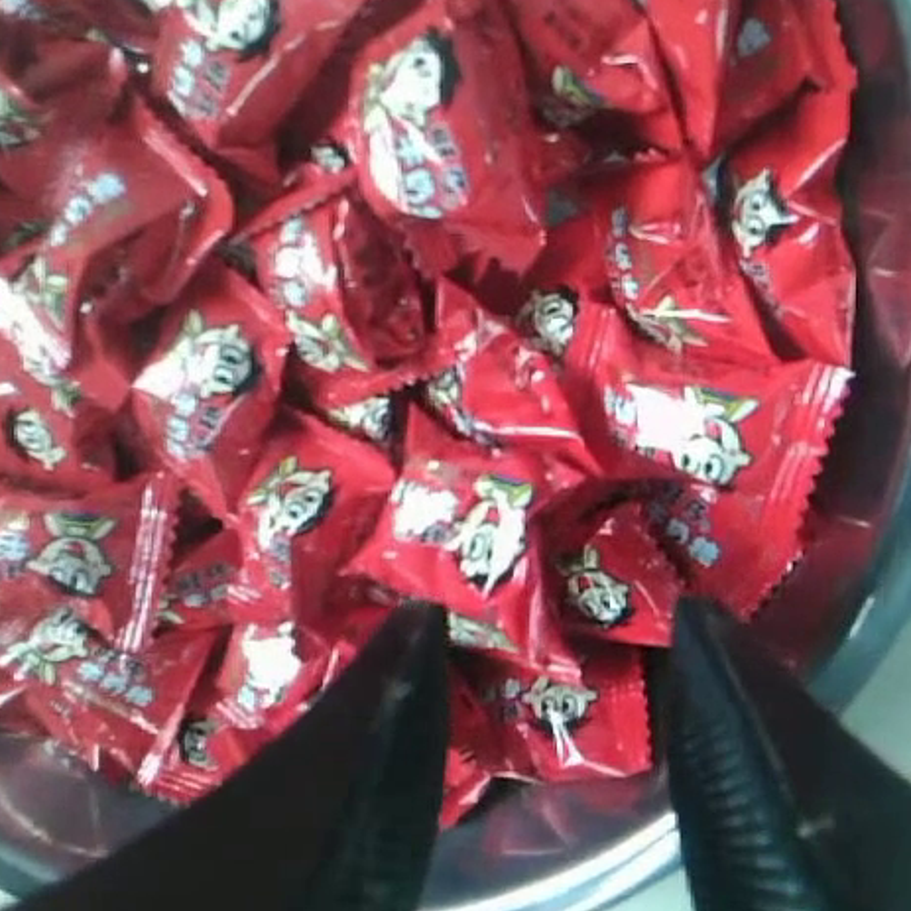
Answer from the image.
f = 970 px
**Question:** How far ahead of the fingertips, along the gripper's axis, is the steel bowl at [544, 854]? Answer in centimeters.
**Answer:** 2.8 cm

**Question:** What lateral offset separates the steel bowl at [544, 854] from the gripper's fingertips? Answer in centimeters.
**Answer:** left by 0.3 cm

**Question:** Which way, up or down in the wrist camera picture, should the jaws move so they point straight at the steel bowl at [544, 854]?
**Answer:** down

